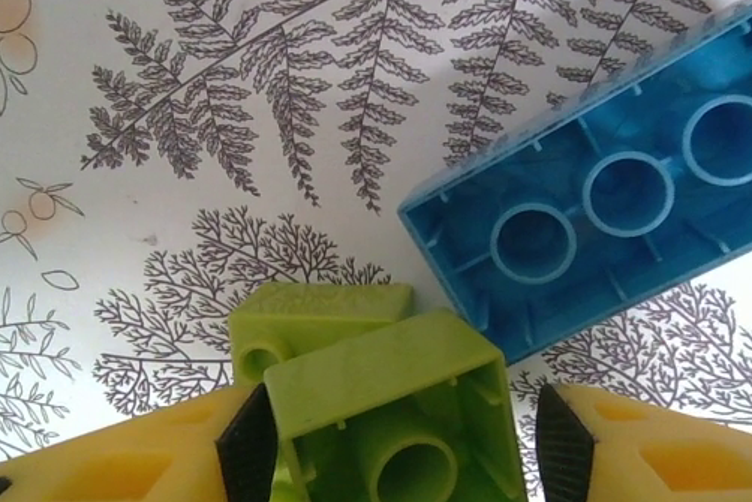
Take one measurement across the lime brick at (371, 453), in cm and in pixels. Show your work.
Actual span ≈ 3.1 cm
Endpoints: (291, 472), (513, 421)
Apparent span = sqrt((513 - 291)^2 + (472 - 421)^2) = 228 px
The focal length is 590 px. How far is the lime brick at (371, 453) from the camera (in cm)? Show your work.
Depth = focal length * actual span / apparent span = 590 * 3.1 / 228 = 8.0 cm
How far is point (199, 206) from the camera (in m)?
0.124
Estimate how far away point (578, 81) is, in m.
0.106
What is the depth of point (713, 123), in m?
0.090
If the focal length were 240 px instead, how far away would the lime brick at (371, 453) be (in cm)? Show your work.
Depth = focal length * actual span / apparent span = 240 * 3.1 / 228 = 3.3 cm
